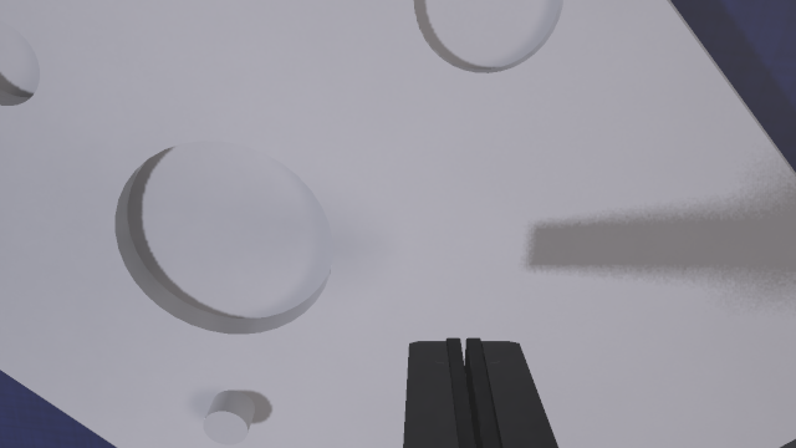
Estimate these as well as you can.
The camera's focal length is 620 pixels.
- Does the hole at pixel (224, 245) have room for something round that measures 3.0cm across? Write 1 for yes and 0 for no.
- 1
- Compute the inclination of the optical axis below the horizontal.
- Around 64 degrees
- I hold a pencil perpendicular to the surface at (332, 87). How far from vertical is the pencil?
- Around 0 degrees
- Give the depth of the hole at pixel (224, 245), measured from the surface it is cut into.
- Around 0.6cm
